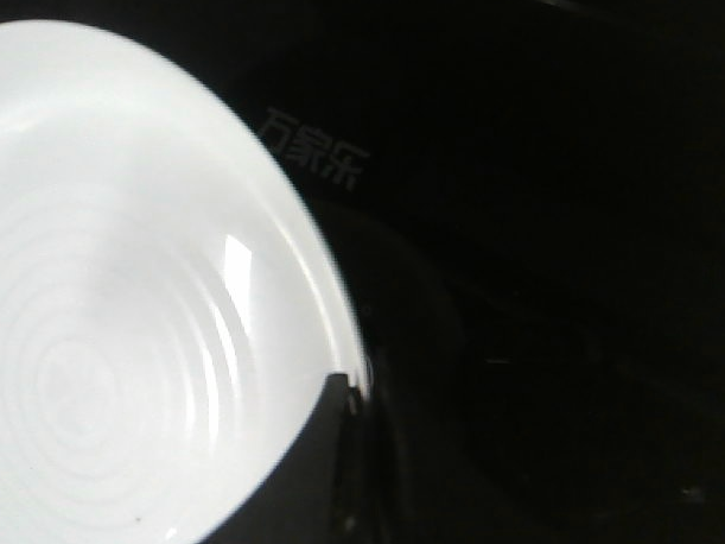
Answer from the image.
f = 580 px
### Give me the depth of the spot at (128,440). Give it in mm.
Roughly 131 mm from the viewpoint.

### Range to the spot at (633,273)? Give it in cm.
The camera is 17.3 cm from the spot at (633,273).

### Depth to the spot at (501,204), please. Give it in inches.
About 7.3 in from the camera.

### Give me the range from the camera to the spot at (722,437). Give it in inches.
Roughly 6.4 in.

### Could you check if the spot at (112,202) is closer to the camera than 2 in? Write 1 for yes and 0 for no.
0

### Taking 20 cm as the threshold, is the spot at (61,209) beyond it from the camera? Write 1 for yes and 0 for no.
0

